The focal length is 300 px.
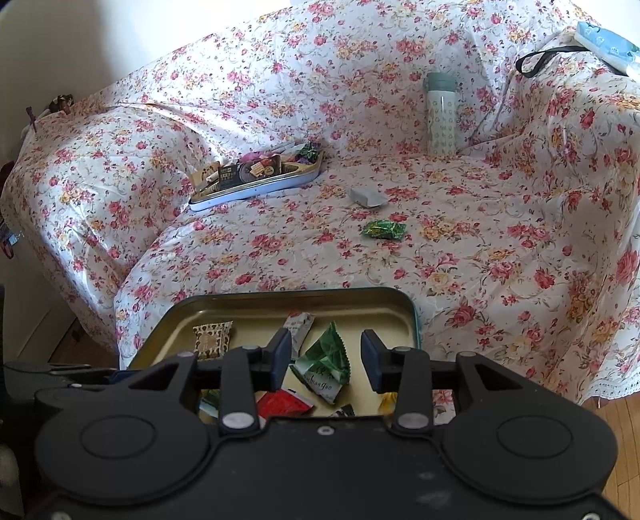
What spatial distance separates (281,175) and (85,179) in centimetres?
42.2

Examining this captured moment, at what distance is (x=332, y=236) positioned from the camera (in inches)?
16.42

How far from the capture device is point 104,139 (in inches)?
19.76

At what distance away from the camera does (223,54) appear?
20.87 inches

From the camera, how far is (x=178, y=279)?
16.58 inches

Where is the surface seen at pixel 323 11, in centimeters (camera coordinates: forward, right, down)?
(45.7, -1.0, -52.1)

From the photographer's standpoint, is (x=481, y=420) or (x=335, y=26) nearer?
(x=481, y=420)

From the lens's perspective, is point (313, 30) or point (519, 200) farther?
point (313, 30)

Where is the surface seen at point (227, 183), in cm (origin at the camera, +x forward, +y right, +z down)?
(58.5, -21.1, -16.5)

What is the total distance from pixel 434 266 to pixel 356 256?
0.099 m

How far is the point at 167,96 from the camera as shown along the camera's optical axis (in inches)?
23.02

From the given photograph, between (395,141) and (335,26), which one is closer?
(335,26)

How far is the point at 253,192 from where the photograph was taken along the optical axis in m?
0.581

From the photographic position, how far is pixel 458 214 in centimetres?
39.0

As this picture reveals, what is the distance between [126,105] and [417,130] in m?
0.769

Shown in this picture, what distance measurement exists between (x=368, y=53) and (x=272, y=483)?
643 millimetres

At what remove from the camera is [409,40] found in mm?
450

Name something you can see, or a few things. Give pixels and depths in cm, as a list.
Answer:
- green candy (384, 230): 38.0 cm
- black strap (536, 60): 32.7 cm
- patterned bottle (441, 116): 52.9 cm
- floral-covered sofa (280, 256): 40.7 cm
- grey-white packet (368, 197): 44.2 cm
